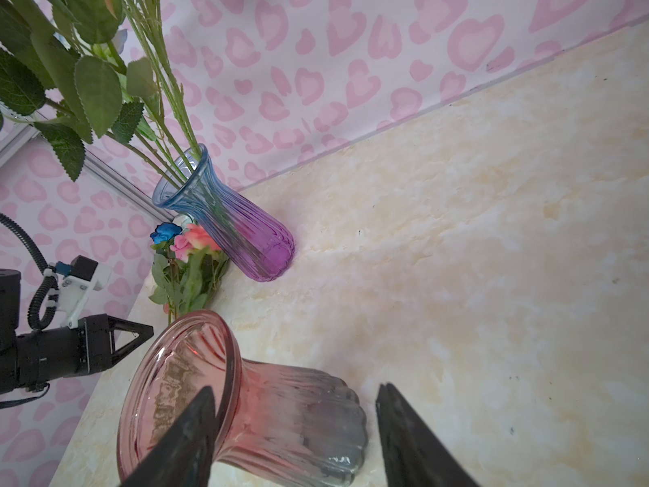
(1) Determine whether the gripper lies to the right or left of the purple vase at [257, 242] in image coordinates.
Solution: right
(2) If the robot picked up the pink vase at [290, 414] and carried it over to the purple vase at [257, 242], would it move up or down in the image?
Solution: up
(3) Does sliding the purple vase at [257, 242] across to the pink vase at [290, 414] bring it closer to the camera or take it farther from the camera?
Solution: closer
